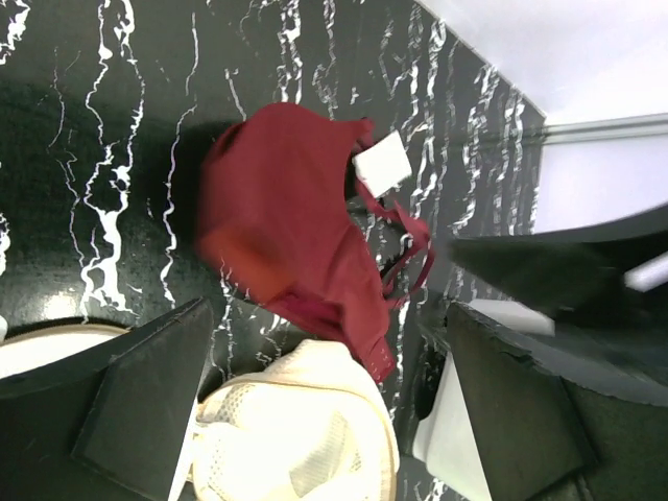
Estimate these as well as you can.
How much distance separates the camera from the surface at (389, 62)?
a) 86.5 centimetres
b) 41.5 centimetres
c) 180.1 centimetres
b

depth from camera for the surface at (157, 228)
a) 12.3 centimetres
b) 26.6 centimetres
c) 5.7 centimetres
b

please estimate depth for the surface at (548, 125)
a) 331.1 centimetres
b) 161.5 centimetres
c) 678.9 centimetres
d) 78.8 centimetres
d

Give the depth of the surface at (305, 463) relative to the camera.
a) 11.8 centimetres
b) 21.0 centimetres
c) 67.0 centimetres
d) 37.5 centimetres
d

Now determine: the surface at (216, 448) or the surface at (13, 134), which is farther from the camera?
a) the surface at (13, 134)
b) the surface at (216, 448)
b

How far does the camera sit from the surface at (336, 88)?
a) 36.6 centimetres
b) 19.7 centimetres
a

